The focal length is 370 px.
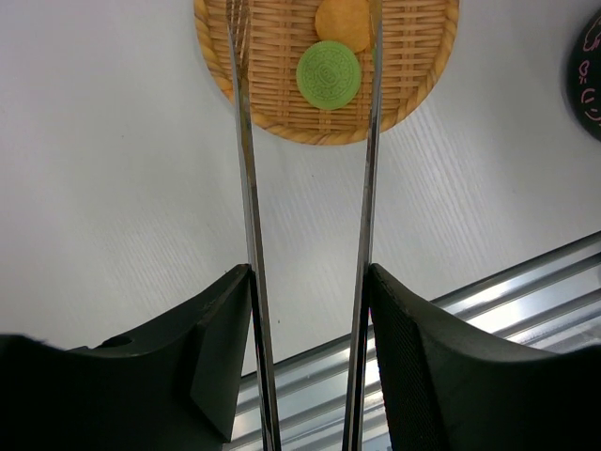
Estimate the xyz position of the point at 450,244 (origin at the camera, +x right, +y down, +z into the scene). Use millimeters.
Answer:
(117, 15, 294)

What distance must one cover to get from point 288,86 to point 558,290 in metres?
0.273

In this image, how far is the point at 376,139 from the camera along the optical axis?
263 millimetres

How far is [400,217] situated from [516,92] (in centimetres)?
12.8

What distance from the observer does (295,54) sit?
25.9cm

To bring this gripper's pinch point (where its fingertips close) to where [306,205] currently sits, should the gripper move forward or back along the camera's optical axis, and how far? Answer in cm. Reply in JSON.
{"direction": "forward", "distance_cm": 13.9}

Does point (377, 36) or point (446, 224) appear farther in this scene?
point (446, 224)

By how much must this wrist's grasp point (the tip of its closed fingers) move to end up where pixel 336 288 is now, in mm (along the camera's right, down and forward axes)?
(25, 32, 150)

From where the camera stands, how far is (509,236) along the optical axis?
0.964 feet

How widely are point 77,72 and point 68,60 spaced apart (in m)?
0.011

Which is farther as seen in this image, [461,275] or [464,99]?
[461,275]

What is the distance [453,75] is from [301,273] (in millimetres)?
191

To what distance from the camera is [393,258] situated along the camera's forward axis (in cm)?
29.6

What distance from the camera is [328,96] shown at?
0.828 ft

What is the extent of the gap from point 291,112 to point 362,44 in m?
0.068

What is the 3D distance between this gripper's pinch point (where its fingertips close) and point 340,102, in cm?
14.8

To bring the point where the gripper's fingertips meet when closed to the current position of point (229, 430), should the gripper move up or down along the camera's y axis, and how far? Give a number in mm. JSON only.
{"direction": "down", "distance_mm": 43}

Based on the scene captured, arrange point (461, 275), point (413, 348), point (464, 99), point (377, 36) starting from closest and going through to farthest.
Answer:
point (413, 348) < point (377, 36) < point (464, 99) < point (461, 275)

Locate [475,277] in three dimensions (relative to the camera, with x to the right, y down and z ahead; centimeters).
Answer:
(14.0, 4.2, 30.0)

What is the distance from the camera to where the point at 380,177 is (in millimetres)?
284

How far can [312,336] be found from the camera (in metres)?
0.306

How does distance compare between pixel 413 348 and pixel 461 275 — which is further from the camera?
pixel 461 275

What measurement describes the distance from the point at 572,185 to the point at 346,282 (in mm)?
195

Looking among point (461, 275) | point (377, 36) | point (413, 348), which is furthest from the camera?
point (461, 275)

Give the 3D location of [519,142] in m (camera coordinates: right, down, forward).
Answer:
(0.166, -0.065, 0.281)

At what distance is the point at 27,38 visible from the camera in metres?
0.265

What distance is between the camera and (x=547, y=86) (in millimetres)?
274
